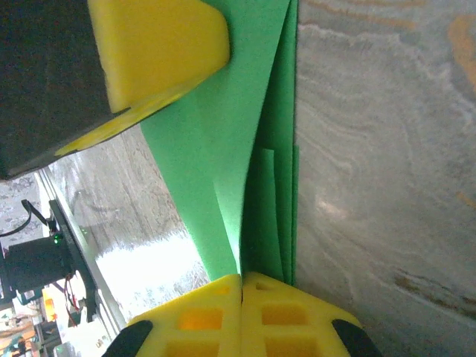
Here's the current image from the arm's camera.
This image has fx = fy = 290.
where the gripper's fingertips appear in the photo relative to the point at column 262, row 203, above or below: below
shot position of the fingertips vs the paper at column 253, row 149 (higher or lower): lower
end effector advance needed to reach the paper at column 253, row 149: 1.4 cm
